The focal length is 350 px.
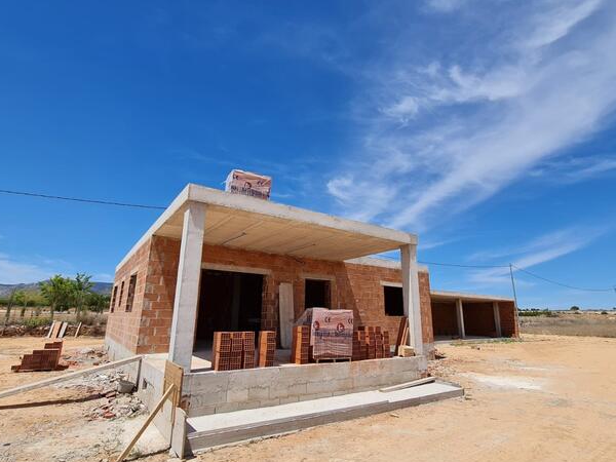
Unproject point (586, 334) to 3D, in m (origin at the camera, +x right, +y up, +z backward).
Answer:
(23.02, -8.63, -29.05)

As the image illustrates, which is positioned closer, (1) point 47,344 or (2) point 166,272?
(2) point 166,272

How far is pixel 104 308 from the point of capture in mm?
41701

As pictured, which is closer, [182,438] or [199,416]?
[182,438]

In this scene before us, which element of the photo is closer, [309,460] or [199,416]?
[309,460]

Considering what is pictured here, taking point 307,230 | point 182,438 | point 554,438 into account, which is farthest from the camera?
point 307,230

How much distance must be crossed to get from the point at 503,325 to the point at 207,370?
25283 millimetres

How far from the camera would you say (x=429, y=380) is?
841cm

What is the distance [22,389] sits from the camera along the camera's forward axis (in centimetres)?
644

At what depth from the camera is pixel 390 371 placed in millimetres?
8014

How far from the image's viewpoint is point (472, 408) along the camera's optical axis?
23.3 feet

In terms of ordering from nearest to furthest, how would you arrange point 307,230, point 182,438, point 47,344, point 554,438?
point 182,438
point 554,438
point 307,230
point 47,344

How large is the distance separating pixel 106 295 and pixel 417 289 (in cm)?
4602

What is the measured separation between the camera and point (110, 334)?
1338 cm

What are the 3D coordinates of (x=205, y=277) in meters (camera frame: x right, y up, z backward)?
(-4.14, -1.95, -14.45)

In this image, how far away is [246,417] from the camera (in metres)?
5.60

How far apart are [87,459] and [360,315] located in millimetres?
8975

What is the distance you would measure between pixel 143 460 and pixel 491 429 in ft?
17.3

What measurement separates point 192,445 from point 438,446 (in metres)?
3.43

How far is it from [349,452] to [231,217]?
447 centimetres

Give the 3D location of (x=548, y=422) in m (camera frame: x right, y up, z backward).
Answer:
(4.23, -3.38, -6.20)

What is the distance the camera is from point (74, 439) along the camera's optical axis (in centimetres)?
540

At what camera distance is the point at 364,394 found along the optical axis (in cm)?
726
